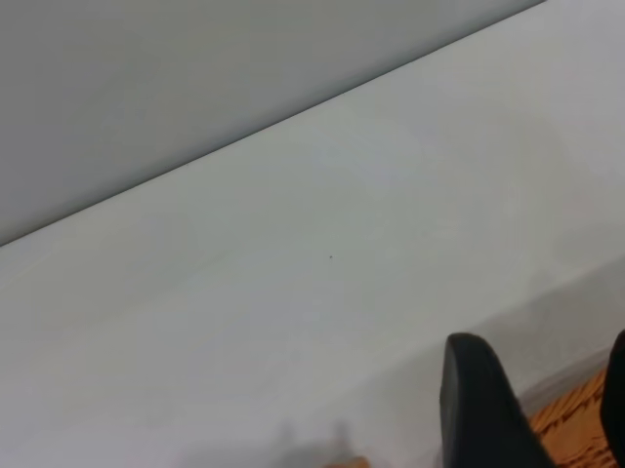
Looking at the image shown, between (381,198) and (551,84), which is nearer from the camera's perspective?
(381,198)

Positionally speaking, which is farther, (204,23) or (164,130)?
(164,130)

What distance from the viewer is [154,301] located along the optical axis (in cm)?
43.7

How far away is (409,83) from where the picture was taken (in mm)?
531

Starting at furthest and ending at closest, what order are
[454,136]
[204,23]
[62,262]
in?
[454,136] → [62,262] → [204,23]

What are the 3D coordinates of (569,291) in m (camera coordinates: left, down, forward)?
(-0.184, 0.037, 0.442)

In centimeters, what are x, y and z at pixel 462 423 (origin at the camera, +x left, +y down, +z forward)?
(-2.1, 2.7, 9.0)

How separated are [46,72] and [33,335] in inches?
7.20

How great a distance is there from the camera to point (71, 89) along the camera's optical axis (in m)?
0.389

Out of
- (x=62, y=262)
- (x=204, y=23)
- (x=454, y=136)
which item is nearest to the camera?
(x=204, y=23)

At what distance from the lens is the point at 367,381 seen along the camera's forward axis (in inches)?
16.16

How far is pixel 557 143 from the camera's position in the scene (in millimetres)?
501

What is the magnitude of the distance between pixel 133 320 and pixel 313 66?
9.82 inches

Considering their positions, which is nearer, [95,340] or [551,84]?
[95,340]

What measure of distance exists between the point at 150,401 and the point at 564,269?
312 mm

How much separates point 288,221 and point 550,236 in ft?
0.662

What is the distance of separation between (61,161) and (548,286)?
0.367m

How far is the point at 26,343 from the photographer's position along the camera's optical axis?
42.3 cm

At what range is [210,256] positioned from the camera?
0.453 meters

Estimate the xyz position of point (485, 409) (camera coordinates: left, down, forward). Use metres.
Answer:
(-0.026, 0.026, 0.093)

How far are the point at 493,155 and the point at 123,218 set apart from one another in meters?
0.302

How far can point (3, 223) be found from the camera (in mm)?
458

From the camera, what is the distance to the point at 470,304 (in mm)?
437
